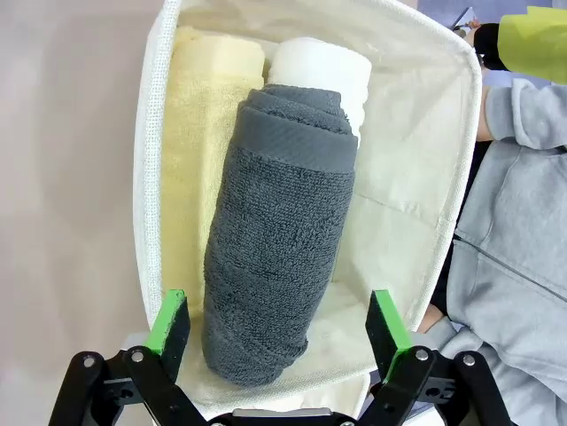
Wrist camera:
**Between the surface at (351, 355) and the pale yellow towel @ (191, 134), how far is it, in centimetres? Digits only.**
23.3

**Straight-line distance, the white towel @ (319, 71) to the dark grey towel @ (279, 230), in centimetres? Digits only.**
12.4

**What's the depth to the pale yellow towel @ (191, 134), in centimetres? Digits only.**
19.4

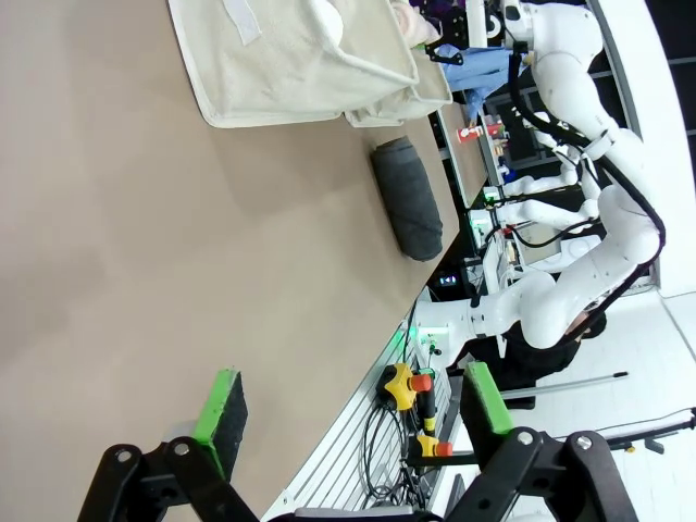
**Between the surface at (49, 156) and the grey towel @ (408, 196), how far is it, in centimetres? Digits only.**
51.9

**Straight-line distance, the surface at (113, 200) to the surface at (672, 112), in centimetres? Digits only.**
450.8

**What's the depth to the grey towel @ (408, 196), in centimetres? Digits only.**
62.3

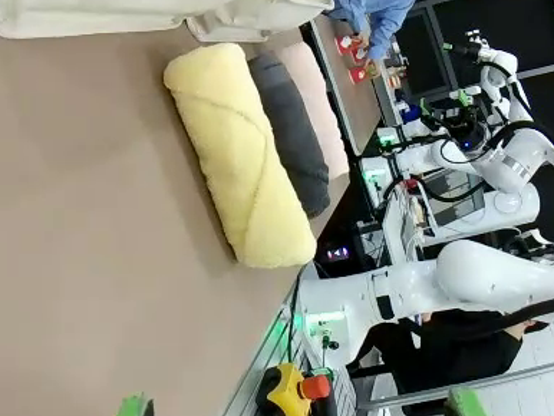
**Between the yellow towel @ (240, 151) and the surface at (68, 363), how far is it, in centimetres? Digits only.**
25.1

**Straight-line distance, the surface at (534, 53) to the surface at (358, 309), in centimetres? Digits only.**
379.1

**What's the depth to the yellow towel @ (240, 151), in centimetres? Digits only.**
46.6

